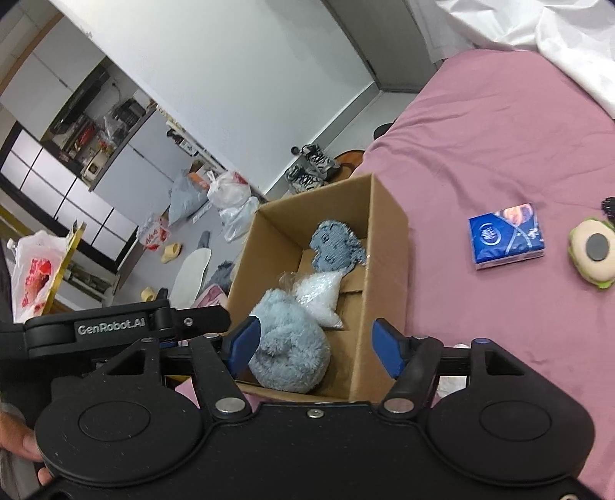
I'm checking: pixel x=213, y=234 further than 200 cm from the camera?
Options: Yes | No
No
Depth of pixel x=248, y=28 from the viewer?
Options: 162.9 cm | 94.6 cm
94.6 cm
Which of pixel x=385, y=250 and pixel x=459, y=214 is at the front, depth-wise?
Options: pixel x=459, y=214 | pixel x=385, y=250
pixel x=385, y=250
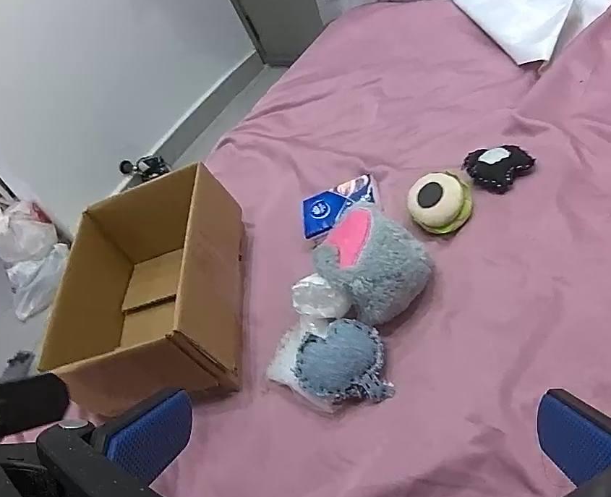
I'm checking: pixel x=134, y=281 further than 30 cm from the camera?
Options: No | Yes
Yes
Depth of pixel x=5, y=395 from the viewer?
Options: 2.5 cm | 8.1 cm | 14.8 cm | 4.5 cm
14.8 cm
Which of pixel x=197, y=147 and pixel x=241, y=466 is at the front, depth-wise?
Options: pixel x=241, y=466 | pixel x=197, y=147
pixel x=241, y=466
